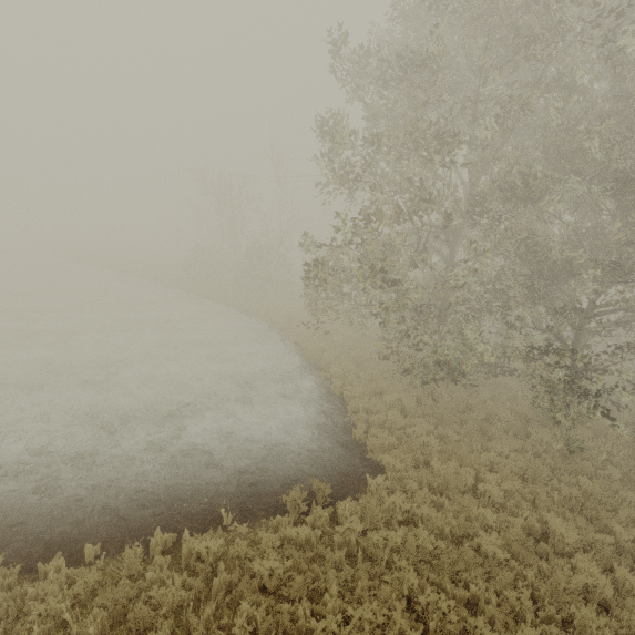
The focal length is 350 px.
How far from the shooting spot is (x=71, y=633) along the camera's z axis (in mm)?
4980

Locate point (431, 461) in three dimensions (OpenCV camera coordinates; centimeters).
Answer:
(300, 381, 927)

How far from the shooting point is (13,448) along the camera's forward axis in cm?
905

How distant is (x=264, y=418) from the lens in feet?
38.9

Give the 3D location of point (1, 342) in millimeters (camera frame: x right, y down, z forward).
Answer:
(-14748, 1216, 16399)

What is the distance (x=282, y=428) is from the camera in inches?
445

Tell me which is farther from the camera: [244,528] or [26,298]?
[26,298]

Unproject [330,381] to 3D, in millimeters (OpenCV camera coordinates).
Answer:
(557, 2771, 15096)

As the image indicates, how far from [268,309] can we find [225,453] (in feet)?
49.2

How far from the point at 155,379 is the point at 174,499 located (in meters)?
7.25

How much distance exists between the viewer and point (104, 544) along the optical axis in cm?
655

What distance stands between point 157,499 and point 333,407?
664cm

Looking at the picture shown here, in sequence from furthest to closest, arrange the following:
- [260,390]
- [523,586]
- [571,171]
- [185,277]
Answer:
[185,277]
[260,390]
[571,171]
[523,586]

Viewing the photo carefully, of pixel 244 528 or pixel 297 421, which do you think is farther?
pixel 297 421

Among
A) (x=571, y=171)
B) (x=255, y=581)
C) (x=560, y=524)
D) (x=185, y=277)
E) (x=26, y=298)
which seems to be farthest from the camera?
(x=185, y=277)

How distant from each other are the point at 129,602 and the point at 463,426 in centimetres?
1001

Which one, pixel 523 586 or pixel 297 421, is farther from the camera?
pixel 297 421

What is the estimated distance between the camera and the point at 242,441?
10.4 meters

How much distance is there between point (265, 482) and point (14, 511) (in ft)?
16.8

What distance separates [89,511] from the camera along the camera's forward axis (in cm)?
728

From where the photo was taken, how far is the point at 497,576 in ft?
21.5

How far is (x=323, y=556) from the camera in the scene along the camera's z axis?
679 centimetres
